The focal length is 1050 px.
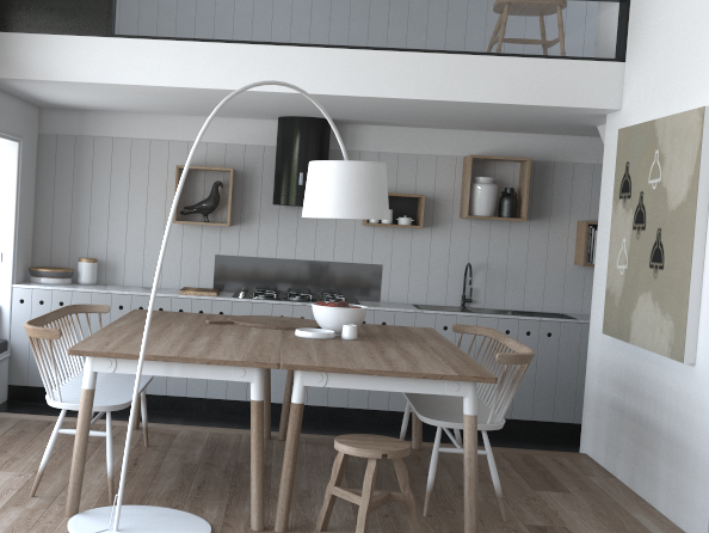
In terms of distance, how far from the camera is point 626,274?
20.3 feet

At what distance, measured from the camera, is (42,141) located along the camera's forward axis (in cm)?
831

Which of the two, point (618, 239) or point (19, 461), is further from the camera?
point (618, 239)

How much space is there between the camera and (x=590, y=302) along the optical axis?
8.65m

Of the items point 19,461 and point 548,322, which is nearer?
point 19,461

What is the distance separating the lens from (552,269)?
862 cm

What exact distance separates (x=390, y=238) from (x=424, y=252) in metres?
0.29

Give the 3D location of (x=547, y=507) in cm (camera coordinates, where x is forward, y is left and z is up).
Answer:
(548, -97, -122)

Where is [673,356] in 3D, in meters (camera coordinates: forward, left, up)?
(5.39, -1.55, -0.44)

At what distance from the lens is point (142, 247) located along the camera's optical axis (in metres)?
8.40

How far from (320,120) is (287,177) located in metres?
0.50

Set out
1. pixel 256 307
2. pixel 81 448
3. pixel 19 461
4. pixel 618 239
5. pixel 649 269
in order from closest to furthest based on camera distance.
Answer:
pixel 81 448 → pixel 19 461 → pixel 649 269 → pixel 618 239 → pixel 256 307

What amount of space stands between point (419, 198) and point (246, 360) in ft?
13.5

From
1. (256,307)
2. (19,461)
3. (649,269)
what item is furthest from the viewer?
(256,307)

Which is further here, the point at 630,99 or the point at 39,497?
the point at 630,99

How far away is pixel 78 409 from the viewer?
478 centimetres

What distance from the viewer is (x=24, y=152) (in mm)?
7899

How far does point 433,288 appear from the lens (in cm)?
857

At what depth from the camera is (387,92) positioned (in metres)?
6.58

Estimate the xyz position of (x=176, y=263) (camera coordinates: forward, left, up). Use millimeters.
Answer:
(8425, 1440, 25)

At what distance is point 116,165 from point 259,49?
2.33 meters

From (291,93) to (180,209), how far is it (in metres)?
2.17

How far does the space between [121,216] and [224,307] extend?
125 centimetres
